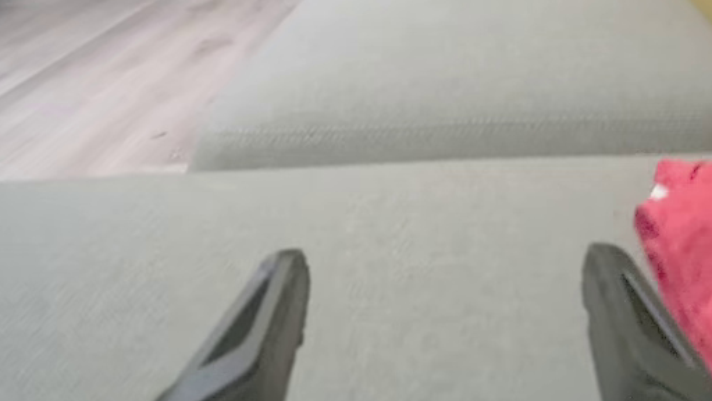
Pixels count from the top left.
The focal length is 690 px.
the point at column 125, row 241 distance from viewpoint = 383 mm
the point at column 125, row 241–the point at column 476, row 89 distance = 343 mm
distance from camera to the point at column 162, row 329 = 306 mm
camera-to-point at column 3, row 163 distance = 1511 mm
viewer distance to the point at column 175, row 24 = 2405 mm
